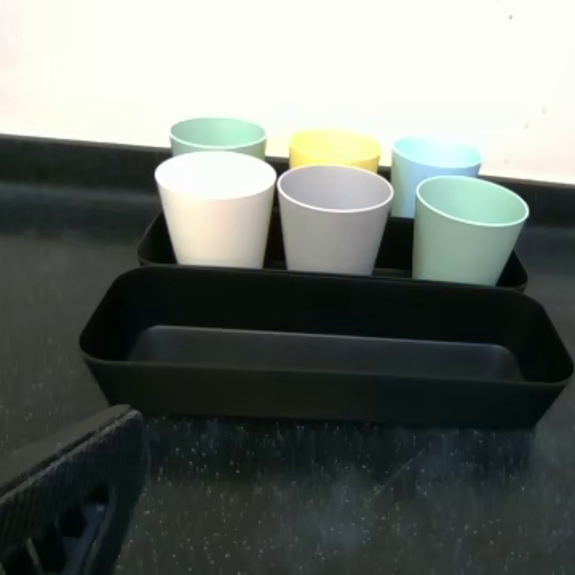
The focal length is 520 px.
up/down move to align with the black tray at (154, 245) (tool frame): Down 5.4cm.
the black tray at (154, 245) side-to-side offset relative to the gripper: Left 15.7cm.
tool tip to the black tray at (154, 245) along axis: 24.3cm.
